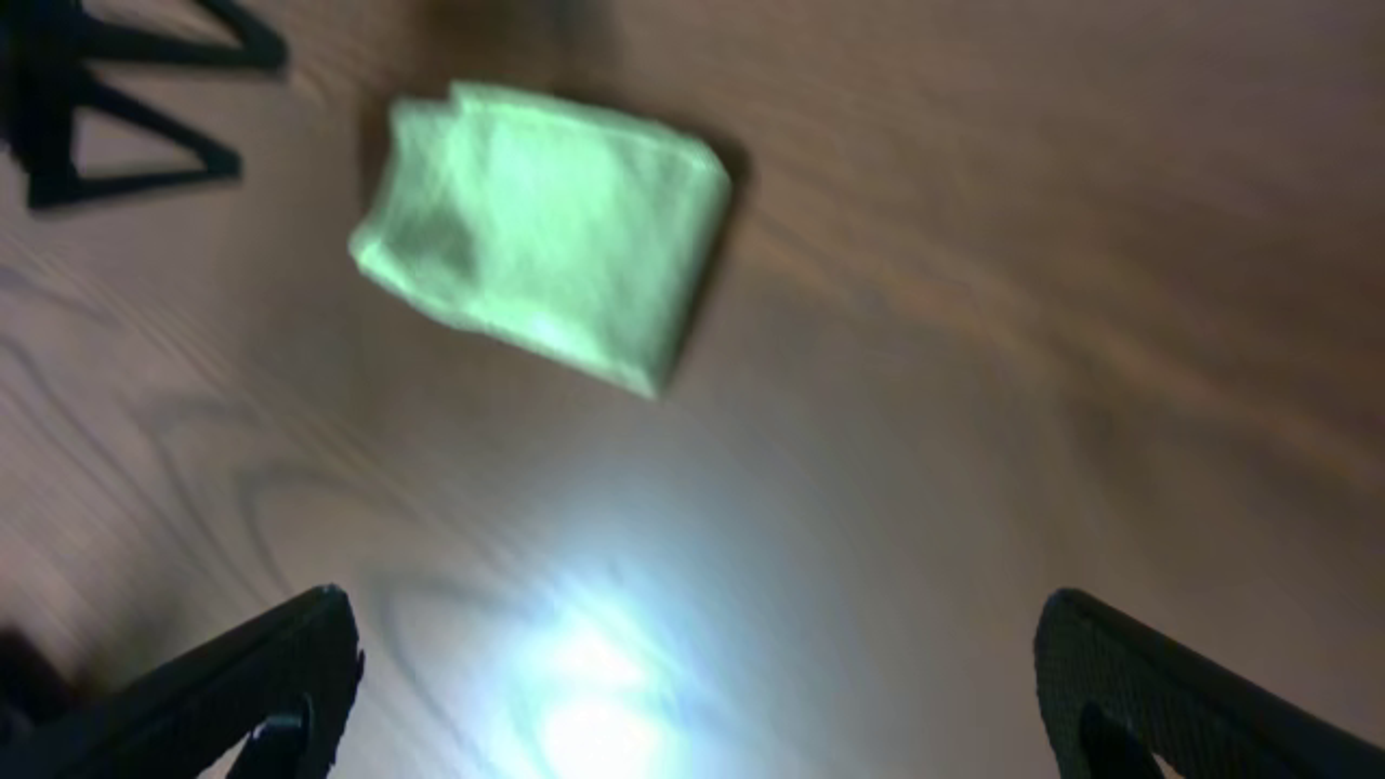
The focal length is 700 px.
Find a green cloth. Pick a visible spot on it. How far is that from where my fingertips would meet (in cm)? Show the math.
Where the fingertips would meet: pixel (684, 644), depth ≈ 9.5 cm
Green cloth: pixel (535, 230), depth ≈ 30.8 cm
Forward = object depth - fingertip depth = 30.8 - 9.5 = 21.3 cm
Right of the fingertips ≈ -6.6 cm
Down from the fingertips ≈ -10.3 cm
Distance = √(forward² + right² + down²) = √(21.3² + (-6.6)² + (-10.3)²) = 24.6 cm
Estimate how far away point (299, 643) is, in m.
0.083
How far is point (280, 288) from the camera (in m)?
0.405
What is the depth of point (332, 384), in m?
0.379
